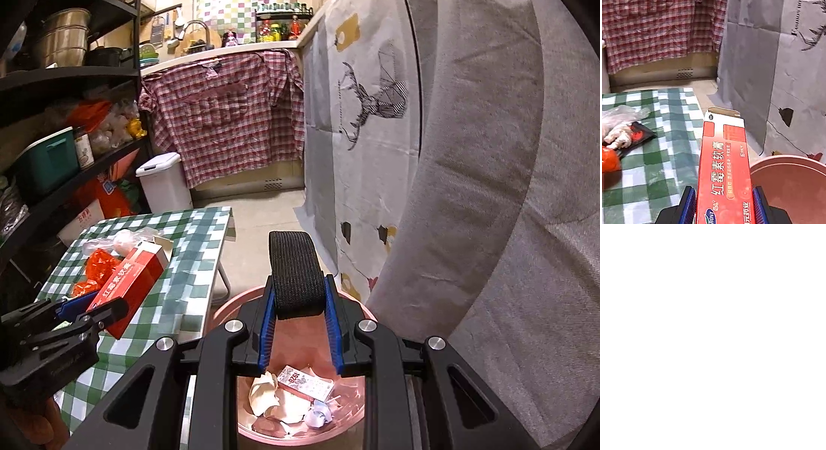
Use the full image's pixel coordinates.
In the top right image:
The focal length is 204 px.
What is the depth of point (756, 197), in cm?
11.0
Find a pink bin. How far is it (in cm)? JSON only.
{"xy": [807, 199], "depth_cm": 39.9}
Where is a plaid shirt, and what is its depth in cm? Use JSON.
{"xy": [652, 8], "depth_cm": 81.9}
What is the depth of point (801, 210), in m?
0.417
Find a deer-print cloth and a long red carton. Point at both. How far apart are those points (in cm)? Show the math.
Deer-print cloth: pixel (823, 24), depth ≈ 37.1 cm
Long red carton: pixel (724, 169), depth ≈ 13.0 cm
Gap across the image ≈ 36.5 cm
Depth gap = 37.1 - 13.0 = 24.1 cm
Total distance = sqrt(gap across the image^2 + depth gap^2) = sqrt(36.5^2 + 24.1^2) = 43.7 cm
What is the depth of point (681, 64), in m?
1.146
